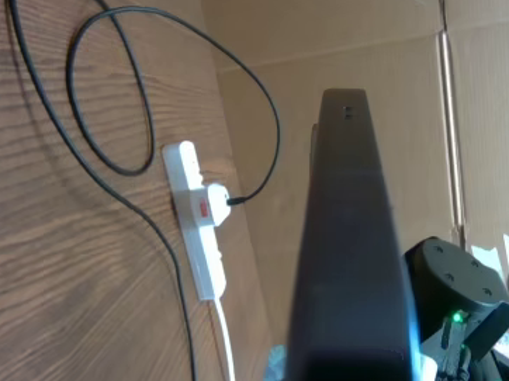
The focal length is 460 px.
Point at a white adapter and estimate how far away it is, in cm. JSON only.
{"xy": [203, 208], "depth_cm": 55.8}
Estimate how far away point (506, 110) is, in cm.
88.3
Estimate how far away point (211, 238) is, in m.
0.607
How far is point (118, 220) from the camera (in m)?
0.426
